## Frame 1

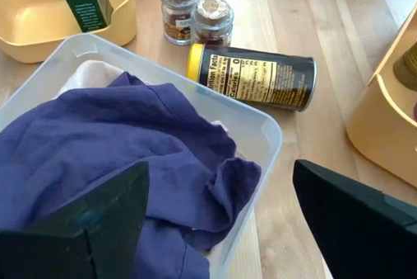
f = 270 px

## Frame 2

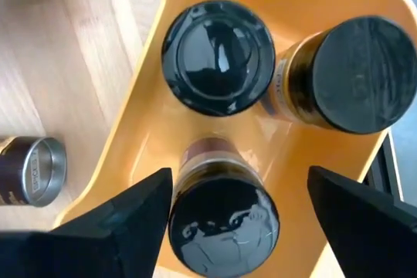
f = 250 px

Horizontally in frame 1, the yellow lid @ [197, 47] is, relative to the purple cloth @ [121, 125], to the right.
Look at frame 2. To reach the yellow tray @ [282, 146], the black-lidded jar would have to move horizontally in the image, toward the right.
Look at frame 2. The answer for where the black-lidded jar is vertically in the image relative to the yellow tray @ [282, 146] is up.
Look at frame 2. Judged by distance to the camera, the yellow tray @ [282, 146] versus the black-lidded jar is farther.
